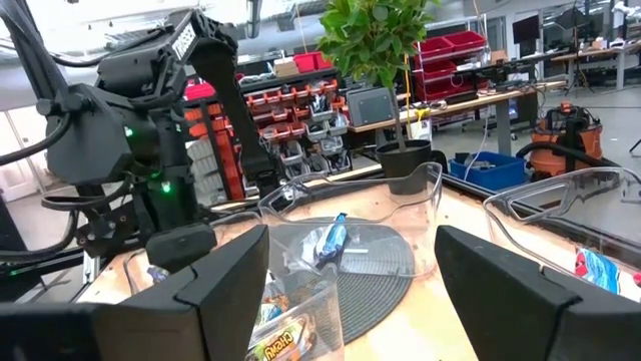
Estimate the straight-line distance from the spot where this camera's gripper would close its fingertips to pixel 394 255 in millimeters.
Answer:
387

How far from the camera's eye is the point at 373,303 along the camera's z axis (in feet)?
1.258

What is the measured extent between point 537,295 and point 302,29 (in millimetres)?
5059

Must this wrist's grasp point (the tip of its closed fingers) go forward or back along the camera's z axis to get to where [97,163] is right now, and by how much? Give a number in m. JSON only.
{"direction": "forward", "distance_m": 0.143}

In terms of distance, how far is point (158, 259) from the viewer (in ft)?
0.872

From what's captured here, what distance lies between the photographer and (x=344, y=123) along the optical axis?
2413 mm

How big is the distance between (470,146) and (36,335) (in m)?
4.001

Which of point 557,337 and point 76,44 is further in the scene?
point 76,44

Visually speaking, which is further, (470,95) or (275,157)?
(470,95)

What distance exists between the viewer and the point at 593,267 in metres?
0.323

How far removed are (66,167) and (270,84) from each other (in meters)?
2.197

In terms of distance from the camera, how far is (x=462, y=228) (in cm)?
51.1

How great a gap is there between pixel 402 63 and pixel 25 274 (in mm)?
905

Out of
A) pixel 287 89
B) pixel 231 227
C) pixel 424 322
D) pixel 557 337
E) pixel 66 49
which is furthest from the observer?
pixel 66 49

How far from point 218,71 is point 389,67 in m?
0.308

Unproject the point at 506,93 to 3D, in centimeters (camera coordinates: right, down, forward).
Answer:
(155.9, -74.5, 271.0)

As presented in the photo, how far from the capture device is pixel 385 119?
8.070 ft

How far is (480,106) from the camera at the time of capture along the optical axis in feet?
8.451

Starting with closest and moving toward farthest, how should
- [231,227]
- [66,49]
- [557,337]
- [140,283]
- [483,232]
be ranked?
[557,337] < [483,232] < [140,283] < [231,227] < [66,49]

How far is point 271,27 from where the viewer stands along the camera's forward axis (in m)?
4.585

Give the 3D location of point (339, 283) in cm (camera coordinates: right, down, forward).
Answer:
(2.4, 13.6, 43.7)

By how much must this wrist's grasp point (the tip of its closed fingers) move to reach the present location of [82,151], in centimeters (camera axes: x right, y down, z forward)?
(-20.0, -4.2, 14.5)

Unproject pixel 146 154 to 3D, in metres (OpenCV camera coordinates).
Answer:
(-0.152, -0.024, 0.279)

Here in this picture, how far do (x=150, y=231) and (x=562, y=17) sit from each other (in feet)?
21.193

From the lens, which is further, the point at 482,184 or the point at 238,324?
the point at 482,184

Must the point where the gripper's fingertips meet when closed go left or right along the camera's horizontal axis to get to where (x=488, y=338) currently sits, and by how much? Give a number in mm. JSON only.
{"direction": "right", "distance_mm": 30}

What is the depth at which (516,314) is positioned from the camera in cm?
6.9
